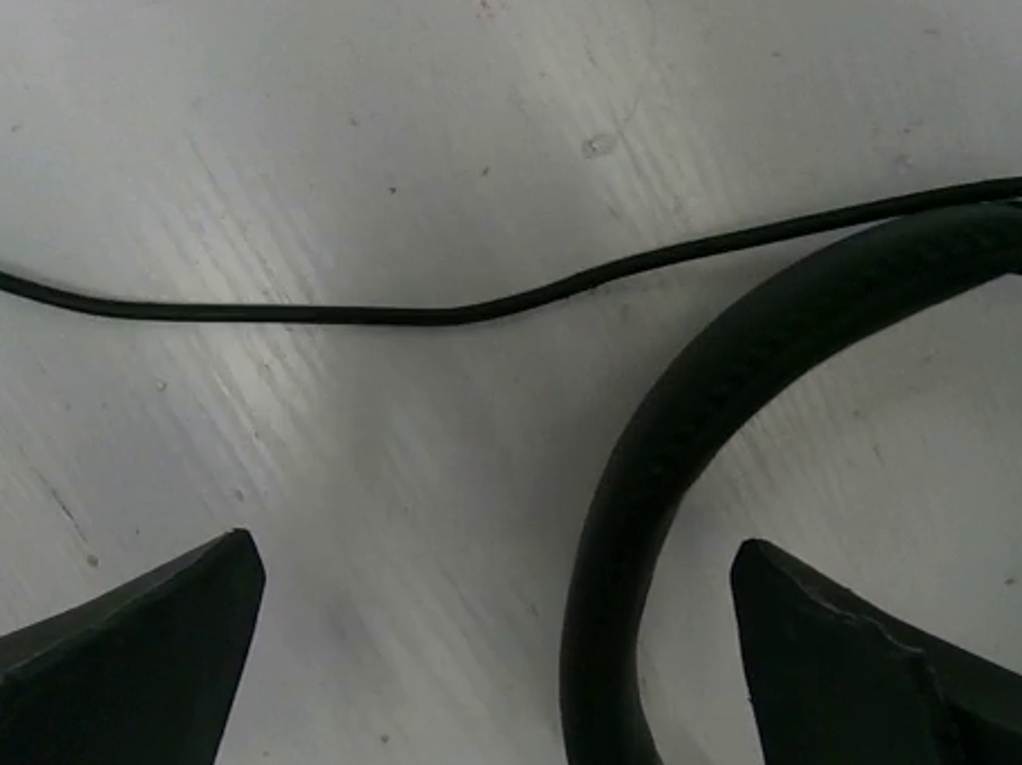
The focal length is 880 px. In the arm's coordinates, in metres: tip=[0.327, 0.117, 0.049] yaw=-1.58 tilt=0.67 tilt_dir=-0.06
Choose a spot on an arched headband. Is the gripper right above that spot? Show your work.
Arched headband: pixel (638, 497)
Going straight down, the gripper lands at: (493, 507)
Error right in the picture ~ 0.024 m
Error up in the picture ~ 0.011 m
Picture right, in the arm's axes = (cos(yaw), sin(yaw)) = (cos(-1.58), sin(-1.58)) = (-0.009, -1.000)
Picture up, in the arm's axes = (-sin(yaw), cos(yaw)) = (1.000, -0.009)
Move = error right * picture right + error up * picture up = 0.024 * (-0.009, -1.000) + 0.011 * (1.000, -0.009) = (0.011, -0.024) m
Target = tip + move = (0.327, 0.117) + (0.011, -0.024) = (0.338, 0.093) m
Distance to move = sqrt(0.011**2 + (-0.024)**2) = 0.026 m
Lined up (within 0.02 m)? 0.026 >= 0.02, so no
